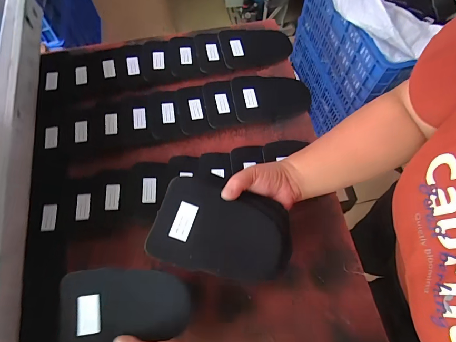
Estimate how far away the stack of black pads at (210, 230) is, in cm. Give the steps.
Endpoints: (157, 213), (290, 254)
Real size ≈ 16.2 cm
Apparent size = √((290 - 157)² + (254 - 213)²) = 139 px
Focal length ≈ 300 px
Depth = focal length · real size / apparent size = 300 · 16.2 / 139 = 35.0 cm
